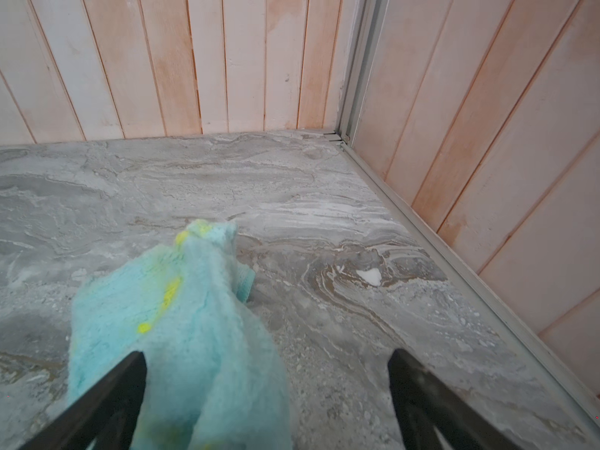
sensor-to-surface at <96, 366> distance: 4.5 inches
depth at the surface at <357, 98>: 18.2 inches
distance from the surface at <357, 98> to the surface at <442, 301>: 14.1 inches
camera-to-surface at <323, 337> distance: 7.4 inches
